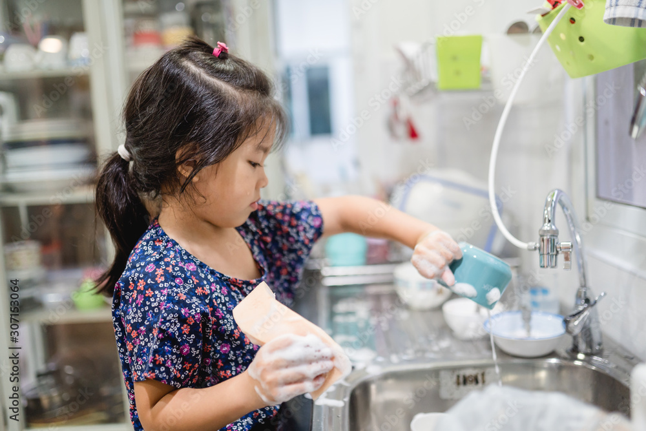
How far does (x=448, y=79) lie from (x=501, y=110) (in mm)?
598

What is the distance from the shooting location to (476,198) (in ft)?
4.98

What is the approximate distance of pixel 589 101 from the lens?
106 cm

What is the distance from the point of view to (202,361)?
783 millimetres

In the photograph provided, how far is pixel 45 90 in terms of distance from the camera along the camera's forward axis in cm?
188

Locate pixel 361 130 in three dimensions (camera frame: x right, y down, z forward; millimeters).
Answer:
(194, -427, 2391)

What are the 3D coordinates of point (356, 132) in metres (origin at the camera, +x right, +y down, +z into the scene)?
(0.17, -0.42, 2.43)

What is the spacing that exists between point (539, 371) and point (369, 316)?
0.47 meters

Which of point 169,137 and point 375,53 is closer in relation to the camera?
point 169,137

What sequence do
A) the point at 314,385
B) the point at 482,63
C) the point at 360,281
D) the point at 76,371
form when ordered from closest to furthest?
the point at 314,385, the point at 482,63, the point at 360,281, the point at 76,371

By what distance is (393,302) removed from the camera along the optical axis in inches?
56.3

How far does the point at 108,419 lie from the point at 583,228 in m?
1.79

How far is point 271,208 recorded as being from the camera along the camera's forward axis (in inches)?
42.3

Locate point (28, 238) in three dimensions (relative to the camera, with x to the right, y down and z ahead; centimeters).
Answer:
(-116, 9, 186)

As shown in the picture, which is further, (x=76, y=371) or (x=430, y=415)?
(x=76, y=371)

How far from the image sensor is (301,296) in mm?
1475

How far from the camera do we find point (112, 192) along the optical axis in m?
0.87

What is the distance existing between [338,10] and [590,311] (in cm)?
269

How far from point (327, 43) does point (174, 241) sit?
2626 millimetres

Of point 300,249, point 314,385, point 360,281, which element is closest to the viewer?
point 314,385

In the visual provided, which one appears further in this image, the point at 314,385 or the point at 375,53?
the point at 375,53

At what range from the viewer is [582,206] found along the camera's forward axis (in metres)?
1.13

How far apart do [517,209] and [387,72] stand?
973mm
